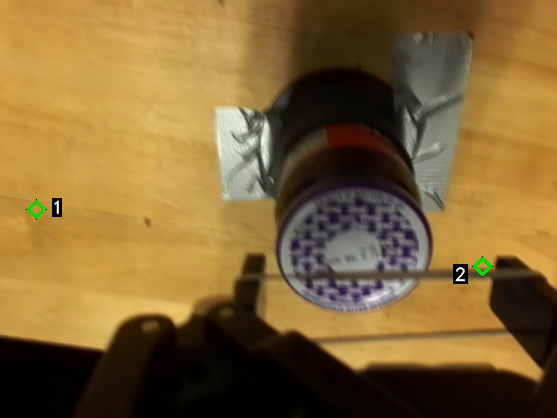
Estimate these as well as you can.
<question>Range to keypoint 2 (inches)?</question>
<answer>Somewhere near 13.1 inches.</answer>
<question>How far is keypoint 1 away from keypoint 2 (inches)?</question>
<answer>Best guess: 13.9 inches.</answer>
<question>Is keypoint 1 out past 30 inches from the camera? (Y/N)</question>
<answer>N</answer>
